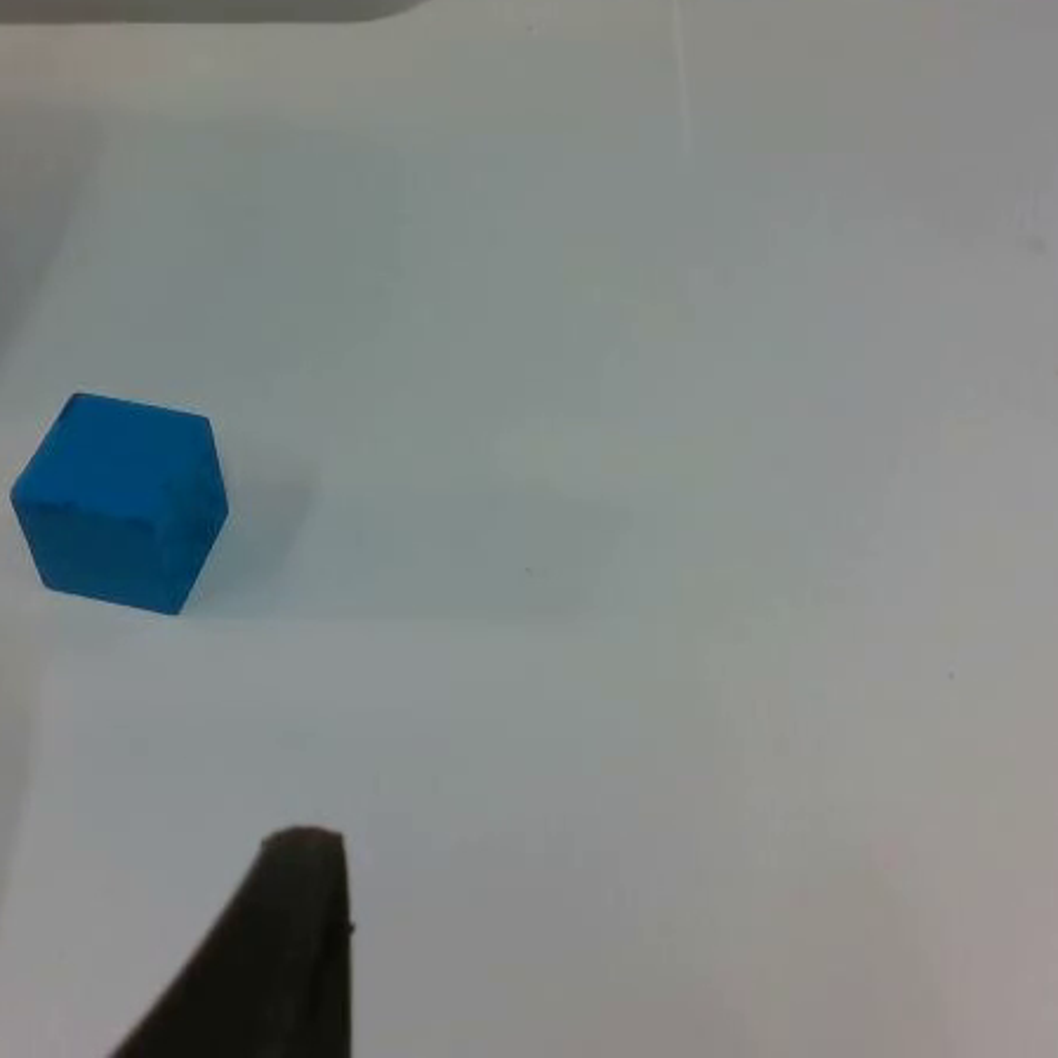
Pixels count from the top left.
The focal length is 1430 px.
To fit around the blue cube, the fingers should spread 0.072 m.
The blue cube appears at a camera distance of 0.449 m.
